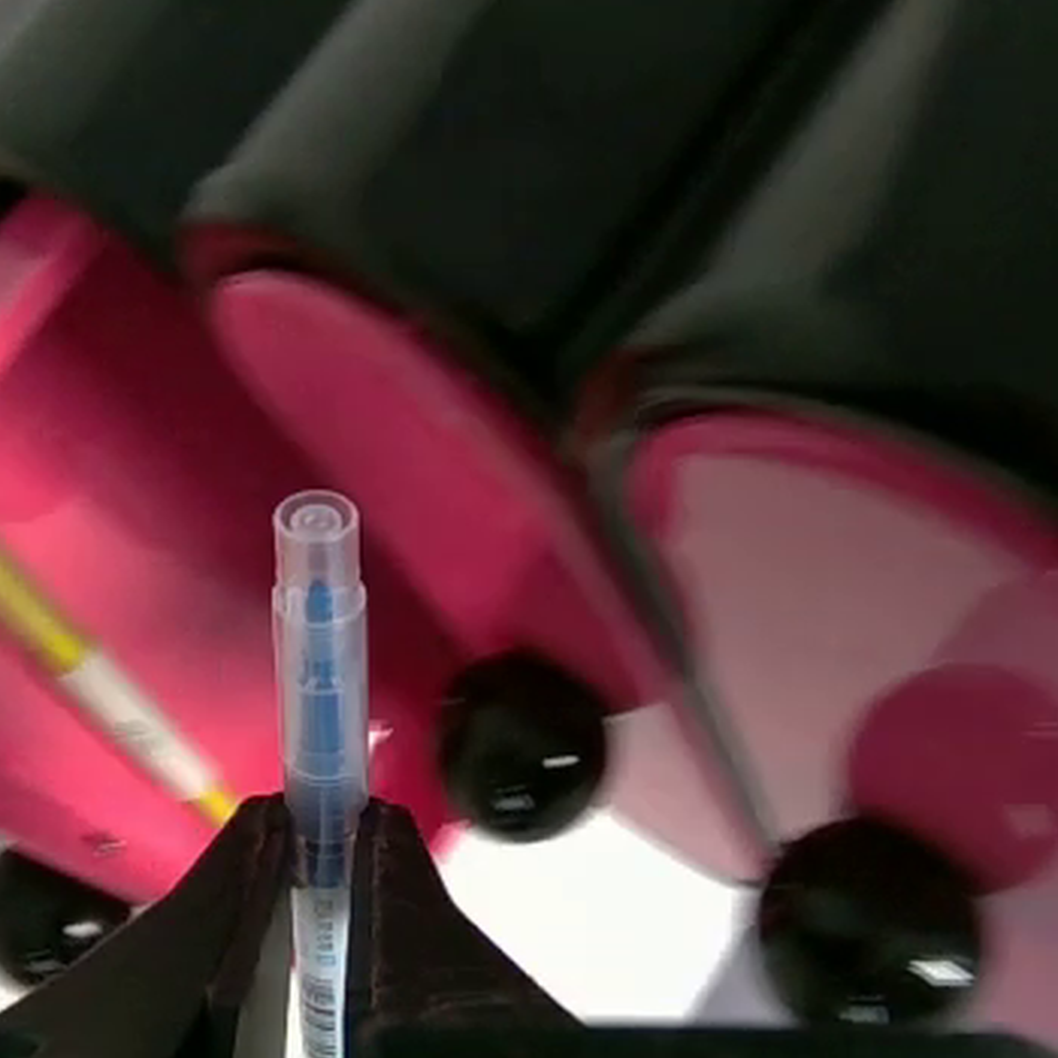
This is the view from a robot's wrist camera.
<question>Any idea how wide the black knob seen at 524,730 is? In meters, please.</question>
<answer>0.026 m</answer>
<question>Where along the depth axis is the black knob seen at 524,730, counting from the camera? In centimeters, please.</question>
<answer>18.0 cm</answer>
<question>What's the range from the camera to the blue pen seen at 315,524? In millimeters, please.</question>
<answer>122 mm</answer>
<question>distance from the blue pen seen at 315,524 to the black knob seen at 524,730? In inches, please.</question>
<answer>2.7 in</answer>
